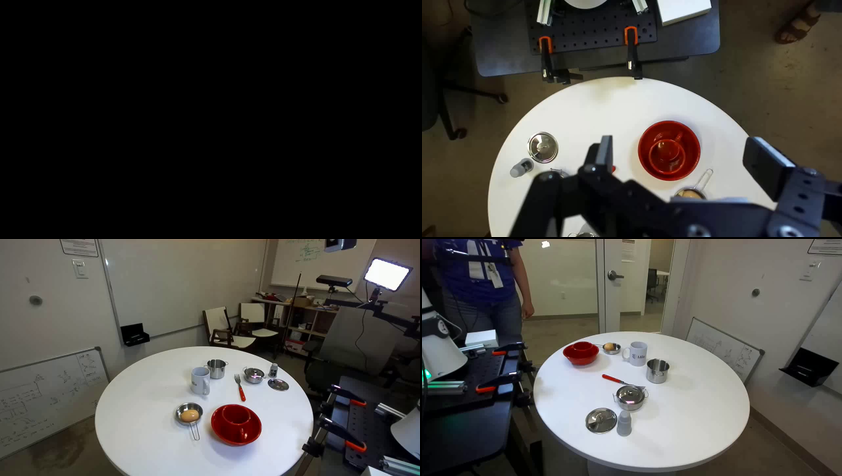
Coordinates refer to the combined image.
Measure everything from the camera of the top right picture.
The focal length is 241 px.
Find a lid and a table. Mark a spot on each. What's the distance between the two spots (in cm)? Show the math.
Lid: pixel (543, 147), depth ≈ 74.8 cm
Table: pixel (579, 108), depth ≈ 71.4 cm
Offset in the image plane ≈ 16.9 cm
Depth offset = 74.8 − 71.4 = 3.4 cm
Straight-line distance = √(offset in the image plane² + depth offset²) = √(16.9² + 3.4²) = 17.2 cm
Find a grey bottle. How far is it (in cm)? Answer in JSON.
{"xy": [522, 167], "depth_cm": 71.7}
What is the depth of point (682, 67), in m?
1.39
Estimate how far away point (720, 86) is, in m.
1.37
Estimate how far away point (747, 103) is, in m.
1.36
